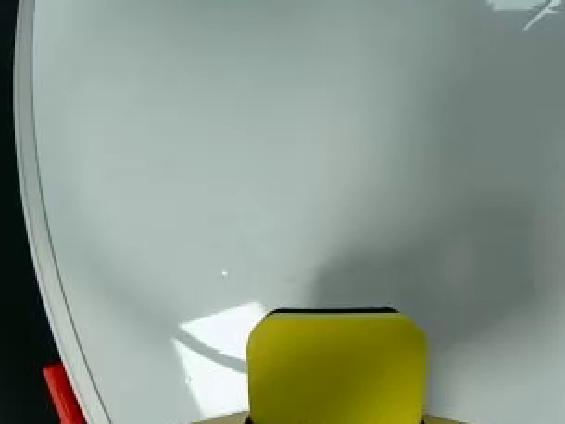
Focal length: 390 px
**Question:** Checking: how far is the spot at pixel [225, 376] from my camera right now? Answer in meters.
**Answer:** 0.163

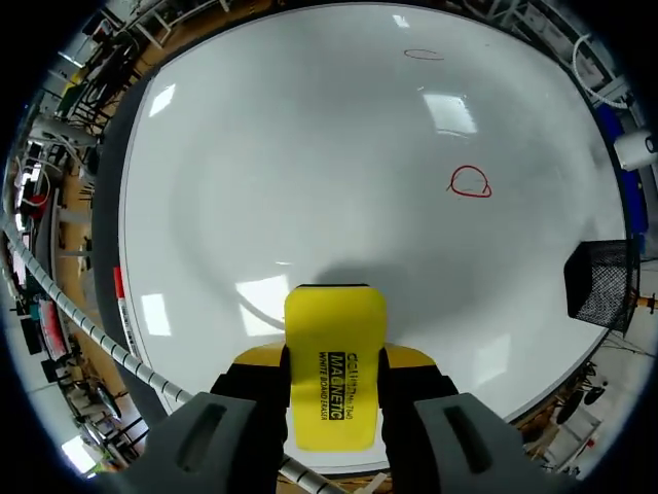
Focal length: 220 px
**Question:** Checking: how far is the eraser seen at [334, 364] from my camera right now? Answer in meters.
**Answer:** 0.090

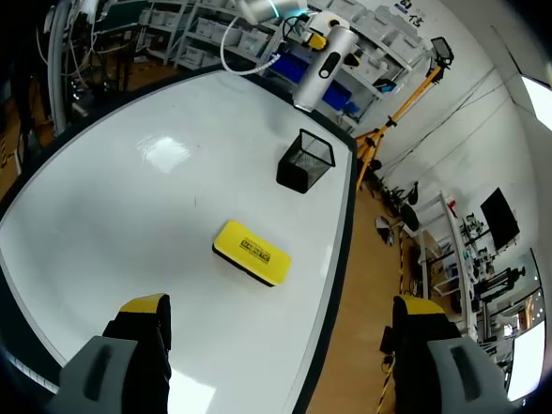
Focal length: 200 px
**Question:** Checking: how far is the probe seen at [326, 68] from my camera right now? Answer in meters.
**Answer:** 0.270

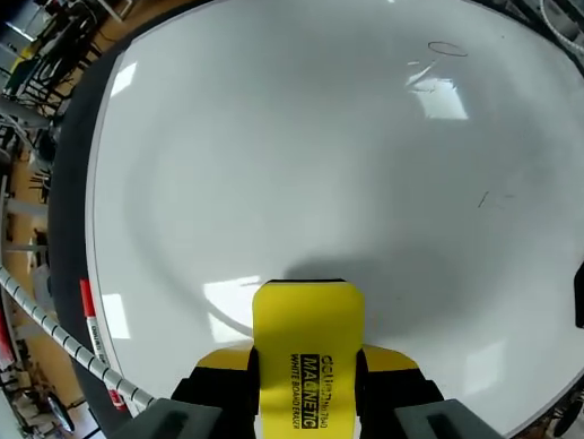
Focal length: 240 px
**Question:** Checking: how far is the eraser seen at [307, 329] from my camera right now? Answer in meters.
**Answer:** 0.089

